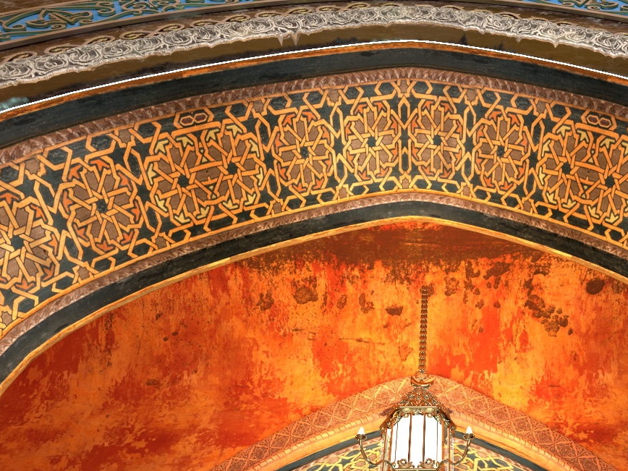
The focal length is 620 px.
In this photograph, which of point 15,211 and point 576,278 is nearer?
point 15,211

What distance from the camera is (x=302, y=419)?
5.27 m

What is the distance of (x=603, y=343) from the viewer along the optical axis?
5.06 m

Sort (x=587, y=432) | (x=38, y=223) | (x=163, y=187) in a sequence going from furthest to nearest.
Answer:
(x=587, y=432)
(x=163, y=187)
(x=38, y=223)

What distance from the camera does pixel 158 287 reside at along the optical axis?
3.70m

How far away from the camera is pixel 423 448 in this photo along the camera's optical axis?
362 cm

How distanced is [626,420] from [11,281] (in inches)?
177

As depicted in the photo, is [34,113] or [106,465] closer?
[34,113]

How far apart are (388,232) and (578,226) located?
1903mm

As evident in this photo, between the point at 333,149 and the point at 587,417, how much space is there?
10.7ft

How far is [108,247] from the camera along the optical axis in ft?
11.3

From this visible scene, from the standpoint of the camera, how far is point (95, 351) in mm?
5905

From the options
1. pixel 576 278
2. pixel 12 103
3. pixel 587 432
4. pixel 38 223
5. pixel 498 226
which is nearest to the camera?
pixel 12 103

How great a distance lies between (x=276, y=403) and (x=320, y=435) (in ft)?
1.82

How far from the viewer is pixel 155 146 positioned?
330 cm

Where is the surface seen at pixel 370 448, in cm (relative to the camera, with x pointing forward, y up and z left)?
(531, -186, -50)

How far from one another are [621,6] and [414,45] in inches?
52.9

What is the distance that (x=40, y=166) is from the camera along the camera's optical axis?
3.09 metres

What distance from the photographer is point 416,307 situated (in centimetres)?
540

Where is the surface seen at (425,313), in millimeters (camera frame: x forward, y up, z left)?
(4873, -623, -885)

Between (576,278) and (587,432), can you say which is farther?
(576,278)

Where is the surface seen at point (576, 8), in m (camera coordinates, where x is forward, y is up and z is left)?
(3.51, 1.35, -1.50)

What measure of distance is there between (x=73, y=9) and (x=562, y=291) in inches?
160
